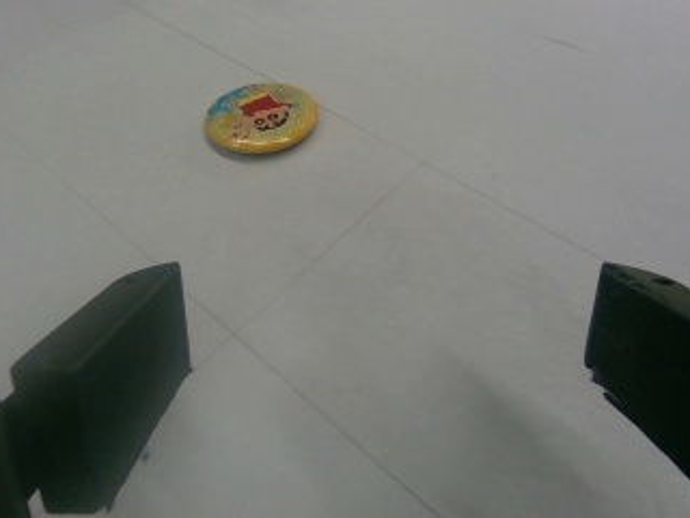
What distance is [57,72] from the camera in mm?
211

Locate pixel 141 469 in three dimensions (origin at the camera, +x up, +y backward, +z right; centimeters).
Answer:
(-5.1, -11.3, -4.9)

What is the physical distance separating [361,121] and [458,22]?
0.300ft

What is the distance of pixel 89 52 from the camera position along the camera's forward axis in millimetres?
221

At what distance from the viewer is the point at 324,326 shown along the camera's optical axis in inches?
5.34

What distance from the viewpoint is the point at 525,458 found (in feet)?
0.376

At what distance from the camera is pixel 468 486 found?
0.111m

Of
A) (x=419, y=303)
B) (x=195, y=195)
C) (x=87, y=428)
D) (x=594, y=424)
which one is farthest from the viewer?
(x=195, y=195)

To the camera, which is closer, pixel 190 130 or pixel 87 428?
pixel 87 428

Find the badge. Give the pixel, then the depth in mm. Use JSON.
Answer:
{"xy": [259, 119], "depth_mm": 178}

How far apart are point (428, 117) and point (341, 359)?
0.109m

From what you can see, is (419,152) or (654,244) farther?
(419,152)

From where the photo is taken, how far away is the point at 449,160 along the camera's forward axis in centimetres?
17.5

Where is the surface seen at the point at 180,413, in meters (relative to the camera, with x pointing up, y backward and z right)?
(-0.040, -0.121, -0.043)

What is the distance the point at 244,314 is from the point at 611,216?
0.126 meters

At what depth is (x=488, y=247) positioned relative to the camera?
0.498ft

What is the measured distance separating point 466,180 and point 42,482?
0.487 feet

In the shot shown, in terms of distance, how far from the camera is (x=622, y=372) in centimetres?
8.3
